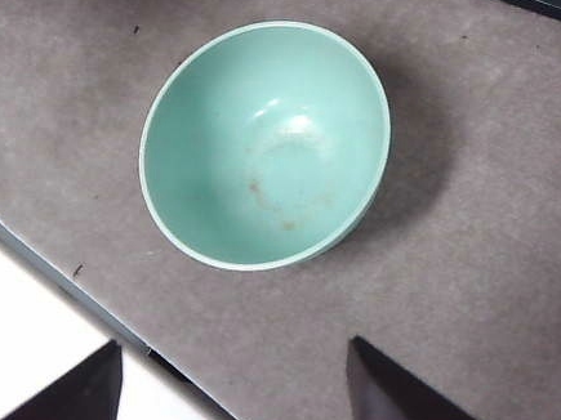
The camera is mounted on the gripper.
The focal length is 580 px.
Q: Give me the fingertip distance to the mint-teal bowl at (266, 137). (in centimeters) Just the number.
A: 21
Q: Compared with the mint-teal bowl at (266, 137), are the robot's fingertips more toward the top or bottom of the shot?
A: bottom
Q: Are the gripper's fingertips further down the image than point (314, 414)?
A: no
